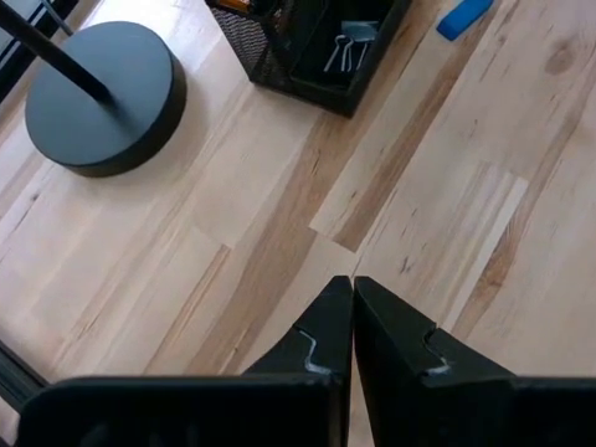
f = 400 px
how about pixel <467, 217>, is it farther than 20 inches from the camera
nope

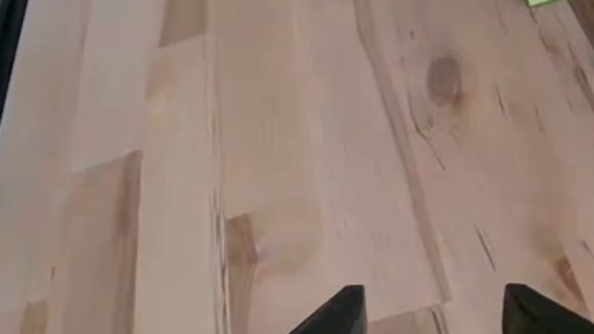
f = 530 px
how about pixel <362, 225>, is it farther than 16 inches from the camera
nope

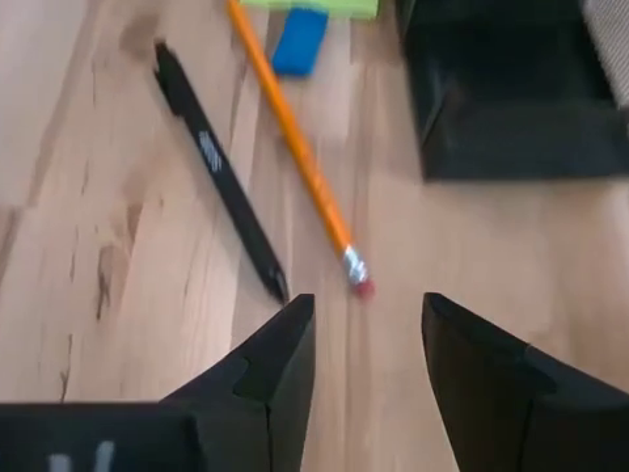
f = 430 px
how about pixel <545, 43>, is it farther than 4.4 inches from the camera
yep

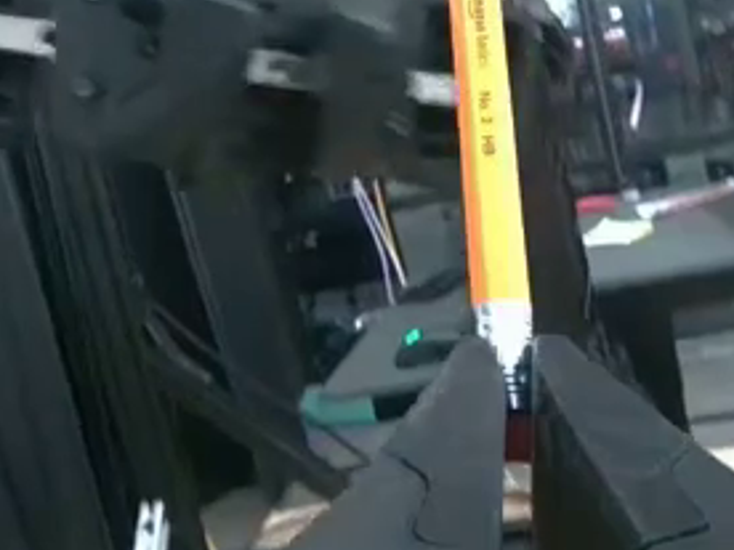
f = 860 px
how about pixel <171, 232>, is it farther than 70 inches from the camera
yep

